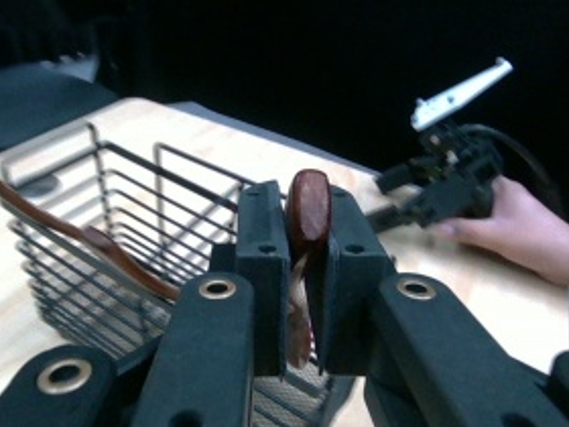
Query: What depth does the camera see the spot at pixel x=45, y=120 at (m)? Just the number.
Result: 0.893
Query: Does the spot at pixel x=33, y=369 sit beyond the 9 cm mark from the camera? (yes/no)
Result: No.
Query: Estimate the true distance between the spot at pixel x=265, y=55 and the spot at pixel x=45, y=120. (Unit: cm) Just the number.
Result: 65.6
